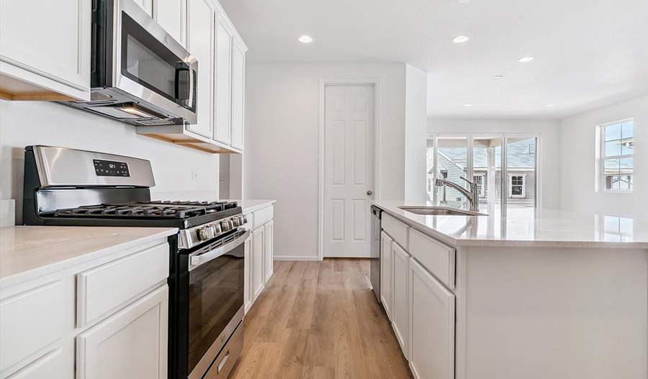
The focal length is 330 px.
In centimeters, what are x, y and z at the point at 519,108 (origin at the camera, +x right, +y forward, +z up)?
(393, 662, 162)

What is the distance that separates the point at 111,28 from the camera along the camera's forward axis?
125 cm

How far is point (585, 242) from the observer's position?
99cm

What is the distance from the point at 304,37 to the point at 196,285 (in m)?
3.09

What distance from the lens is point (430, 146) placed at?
25.6 feet

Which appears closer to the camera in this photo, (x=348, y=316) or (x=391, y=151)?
(x=348, y=316)

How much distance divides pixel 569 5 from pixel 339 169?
2796mm

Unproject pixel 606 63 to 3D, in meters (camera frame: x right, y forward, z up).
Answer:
(3.53, 4.12, 1.58)

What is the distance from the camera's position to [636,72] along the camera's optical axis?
4406 millimetres

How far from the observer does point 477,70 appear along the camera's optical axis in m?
4.48

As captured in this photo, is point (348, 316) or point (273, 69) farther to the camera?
point (273, 69)

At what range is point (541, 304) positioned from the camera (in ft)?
3.51

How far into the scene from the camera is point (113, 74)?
124cm

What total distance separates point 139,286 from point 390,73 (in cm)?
407

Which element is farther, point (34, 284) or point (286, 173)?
point (286, 173)

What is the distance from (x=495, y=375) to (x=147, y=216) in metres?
1.29

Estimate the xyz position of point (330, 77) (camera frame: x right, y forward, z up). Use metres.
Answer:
(0.09, 4.31, 1.47)

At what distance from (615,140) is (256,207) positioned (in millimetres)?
7133

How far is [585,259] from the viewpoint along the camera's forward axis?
1060 millimetres

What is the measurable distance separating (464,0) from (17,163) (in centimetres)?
316

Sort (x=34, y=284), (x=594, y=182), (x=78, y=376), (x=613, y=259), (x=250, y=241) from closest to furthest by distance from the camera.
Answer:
(x=34, y=284), (x=78, y=376), (x=613, y=259), (x=250, y=241), (x=594, y=182)

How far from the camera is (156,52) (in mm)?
1582

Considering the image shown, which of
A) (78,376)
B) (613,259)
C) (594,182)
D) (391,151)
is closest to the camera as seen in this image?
(78,376)
